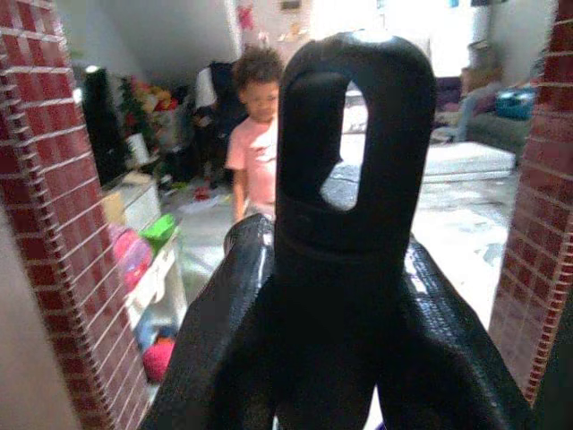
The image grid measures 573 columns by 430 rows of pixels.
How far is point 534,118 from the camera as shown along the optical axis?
2.291ft

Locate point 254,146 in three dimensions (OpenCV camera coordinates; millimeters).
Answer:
(-108, -218, 1231)

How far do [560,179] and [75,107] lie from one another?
88.8 centimetres

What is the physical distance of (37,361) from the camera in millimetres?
686

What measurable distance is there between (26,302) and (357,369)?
2.426 ft

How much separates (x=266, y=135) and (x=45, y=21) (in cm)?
70.9

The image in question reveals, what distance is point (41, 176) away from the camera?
0.56 meters

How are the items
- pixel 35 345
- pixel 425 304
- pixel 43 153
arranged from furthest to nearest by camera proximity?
pixel 35 345 > pixel 43 153 > pixel 425 304

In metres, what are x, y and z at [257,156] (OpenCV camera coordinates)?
(-0.100, -0.186, 1.241)

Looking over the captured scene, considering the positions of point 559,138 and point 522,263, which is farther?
point 522,263

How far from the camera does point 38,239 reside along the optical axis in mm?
582

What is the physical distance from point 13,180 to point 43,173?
0.04 metres

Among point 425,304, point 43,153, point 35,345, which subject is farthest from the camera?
point 35,345

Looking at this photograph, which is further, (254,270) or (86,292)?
(86,292)

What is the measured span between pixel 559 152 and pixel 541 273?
0.23m

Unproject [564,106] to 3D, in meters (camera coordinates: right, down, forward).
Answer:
(0.478, -0.180, 0.621)

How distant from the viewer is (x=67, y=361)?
0.69m

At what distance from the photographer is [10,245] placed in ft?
1.92

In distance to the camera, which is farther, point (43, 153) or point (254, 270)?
point (43, 153)

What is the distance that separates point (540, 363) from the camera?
0.71 m

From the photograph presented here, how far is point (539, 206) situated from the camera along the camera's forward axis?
692 mm

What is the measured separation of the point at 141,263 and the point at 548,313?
98.7 cm

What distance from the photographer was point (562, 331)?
2.202 ft
